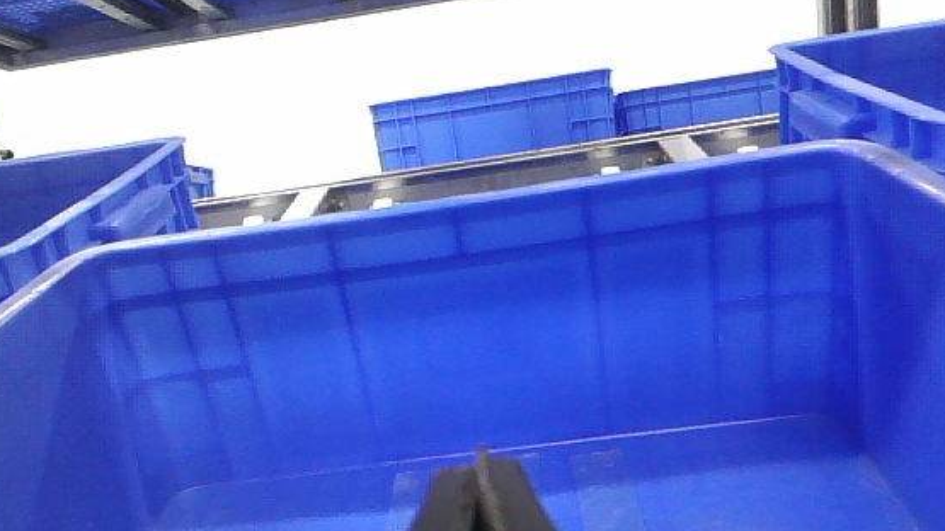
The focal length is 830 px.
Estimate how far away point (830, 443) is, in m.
0.46
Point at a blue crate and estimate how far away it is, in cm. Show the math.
Location: (555, 111)
Endpoints: (377, 139), (611, 102)
Apparent span = sqrt((611 - 377)^2 + (139 - 102)^2) = 237 px
Physical span: about 40.0 cm
Depth = focal length * physical span / apparent span = 830 * 40.0 / 237 = 140.1 cm
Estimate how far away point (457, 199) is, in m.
0.45
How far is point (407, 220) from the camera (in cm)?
44.2
